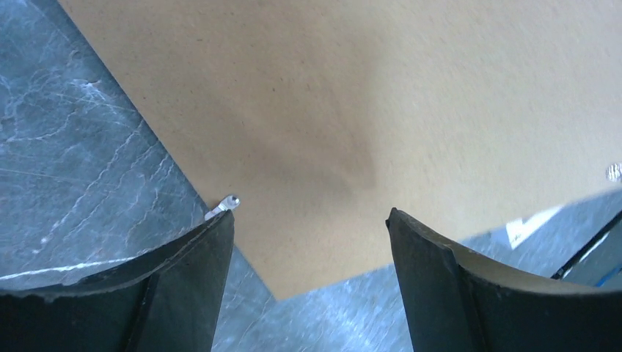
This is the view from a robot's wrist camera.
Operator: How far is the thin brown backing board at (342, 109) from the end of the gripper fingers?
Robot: 6.5 centimetres
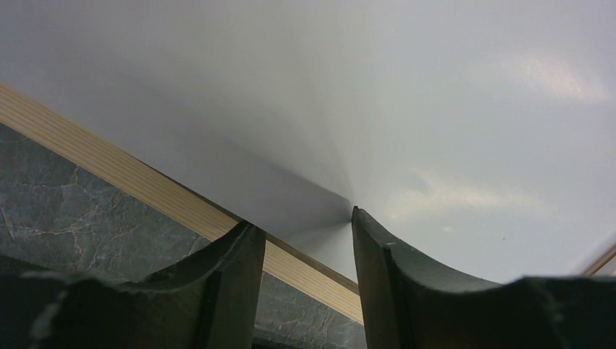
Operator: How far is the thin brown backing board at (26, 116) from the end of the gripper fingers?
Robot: 12.0 centimetres
